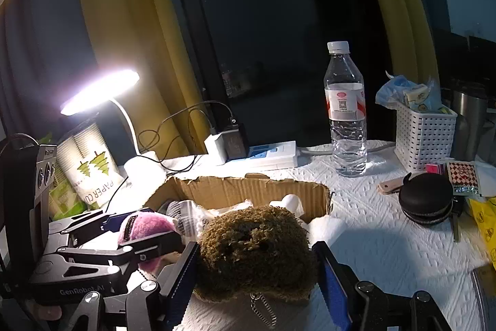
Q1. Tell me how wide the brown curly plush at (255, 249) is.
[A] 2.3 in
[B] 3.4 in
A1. A

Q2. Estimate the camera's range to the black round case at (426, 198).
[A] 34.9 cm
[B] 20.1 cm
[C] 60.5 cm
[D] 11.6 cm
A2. B

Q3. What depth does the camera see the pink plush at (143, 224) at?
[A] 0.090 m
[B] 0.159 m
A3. B

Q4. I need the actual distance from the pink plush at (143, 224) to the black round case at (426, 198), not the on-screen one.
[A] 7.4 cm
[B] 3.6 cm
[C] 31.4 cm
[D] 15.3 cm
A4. C

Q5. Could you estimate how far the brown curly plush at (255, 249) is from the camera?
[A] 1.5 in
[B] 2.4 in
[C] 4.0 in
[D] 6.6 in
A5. C

